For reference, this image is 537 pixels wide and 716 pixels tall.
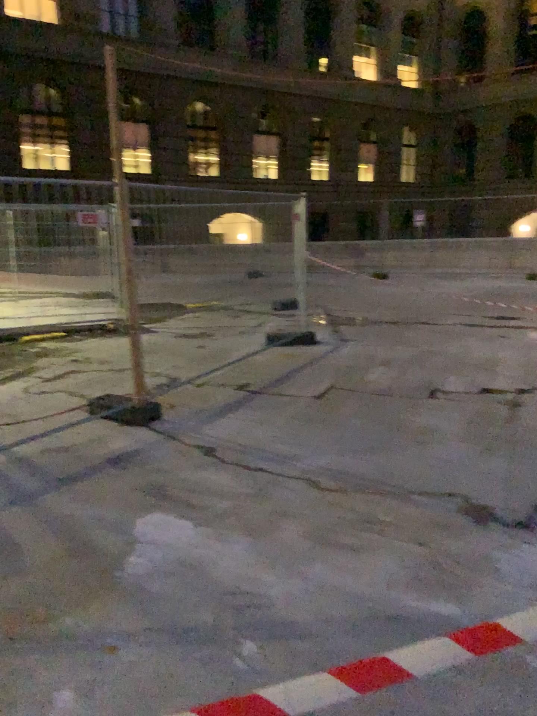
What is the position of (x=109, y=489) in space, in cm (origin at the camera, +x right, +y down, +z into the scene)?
(-99, 87, 372)

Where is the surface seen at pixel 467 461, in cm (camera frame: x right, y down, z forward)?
(134, 75, 398)

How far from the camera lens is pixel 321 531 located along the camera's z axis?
3162 millimetres

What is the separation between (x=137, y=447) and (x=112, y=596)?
5.85 ft

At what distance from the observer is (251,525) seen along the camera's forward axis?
3242 mm

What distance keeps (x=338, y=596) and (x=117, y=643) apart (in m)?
0.94

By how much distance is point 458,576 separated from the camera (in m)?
2.70

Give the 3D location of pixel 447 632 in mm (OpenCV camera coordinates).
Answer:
(709, 1110, 2338)

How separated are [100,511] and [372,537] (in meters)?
1.55

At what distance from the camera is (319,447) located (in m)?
4.34

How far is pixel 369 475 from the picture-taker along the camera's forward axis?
12.6ft

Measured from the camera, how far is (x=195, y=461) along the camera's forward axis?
4133 millimetres

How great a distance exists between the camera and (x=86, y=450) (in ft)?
14.2

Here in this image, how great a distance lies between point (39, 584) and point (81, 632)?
0.45 metres

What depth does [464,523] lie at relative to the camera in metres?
3.18

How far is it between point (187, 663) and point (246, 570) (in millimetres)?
638

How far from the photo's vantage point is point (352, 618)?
7.99ft
